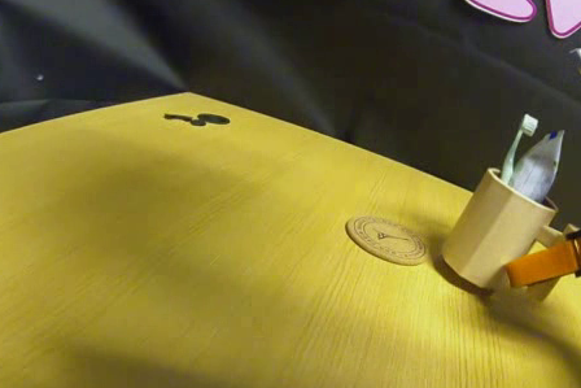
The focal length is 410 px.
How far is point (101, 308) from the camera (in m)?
0.229
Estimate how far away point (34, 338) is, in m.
0.190
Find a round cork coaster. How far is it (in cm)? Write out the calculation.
Position in the image: (388, 240)
Edge pixels: (345, 226), (429, 254)
Apparent size = √((429 - 345)² + (254 - 226)²) = 89 px
True size ≈ 9.5 cm
Distance from the camera = focal length × true size / apparent size = 410 × 9.5 / 89 = 43.8 cm
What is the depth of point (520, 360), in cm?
30.8
